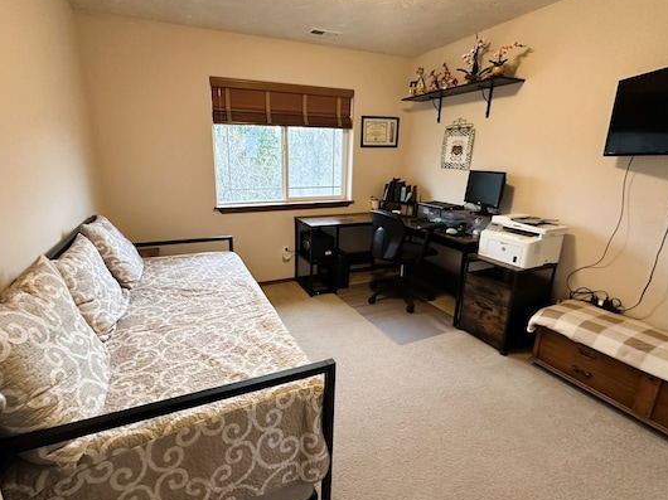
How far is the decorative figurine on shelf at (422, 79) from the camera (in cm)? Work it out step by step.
Endpoints: (420, 66), (423, 92)
True span ≈ 27.1 cm
Apparent span = √((423 - 420)² + (92 - 66)²) = 26 px
Focal length ≈ 330 px
Depth = focal length · true span / apparent span = 330 · 27.1 / 26 = 344.0 cm
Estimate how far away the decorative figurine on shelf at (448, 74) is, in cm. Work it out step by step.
Endpoints: (444, 62), (452, 87)
True span ≈ 25.4 cm
Apparent span = √((452 - 444)² + (87 - 62)²) = 26 px
Depth = focal length · true span / apparent span = 330 · 25.4 / 26 = 322.4 cm
